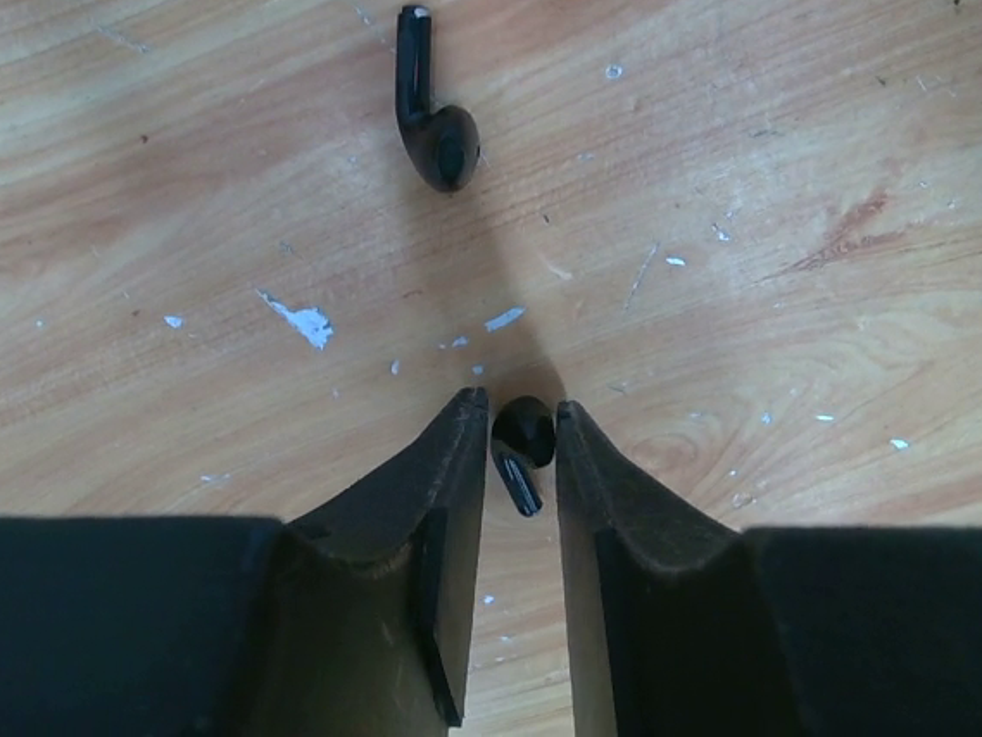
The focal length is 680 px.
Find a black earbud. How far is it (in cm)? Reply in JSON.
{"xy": [442, 140], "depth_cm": 11.7}
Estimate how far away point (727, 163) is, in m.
0.134
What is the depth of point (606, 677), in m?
0.063
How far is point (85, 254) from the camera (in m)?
0.137
